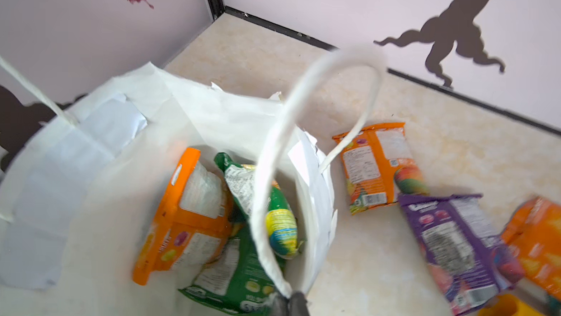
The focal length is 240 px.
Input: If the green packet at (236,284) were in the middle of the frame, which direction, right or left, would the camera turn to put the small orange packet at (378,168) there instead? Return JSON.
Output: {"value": "right"}
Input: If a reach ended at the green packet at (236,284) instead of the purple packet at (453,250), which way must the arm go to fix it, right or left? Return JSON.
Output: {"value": "right"}
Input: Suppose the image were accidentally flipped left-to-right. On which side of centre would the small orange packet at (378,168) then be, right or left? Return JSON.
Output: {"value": "left"}
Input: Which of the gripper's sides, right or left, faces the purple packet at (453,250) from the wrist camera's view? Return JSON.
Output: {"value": "right"}
